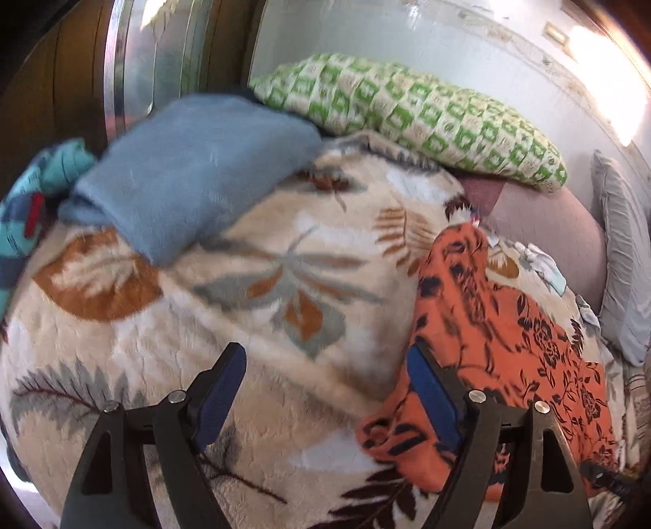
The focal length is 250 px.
Looking at this photo, what's the depth of point (324, 111)? Depth: 36.6 cm.
What is the distance between the camera and point (209, 151)? The camera is 23.0 cm from point (209, 151).
Estimate how far from the lens point (266, 302) is. Roughly 19.6 cm.
Is point (275, 126) at a shallower depth than point (306, 364)? no
Of the two, point (443, 237) and point (174, 193), which is closest to the camera? Point (174, 193) is closer.
Please estimate how far point (266, 302) lies from point (275, 126). They're about 26.4 cm apart.
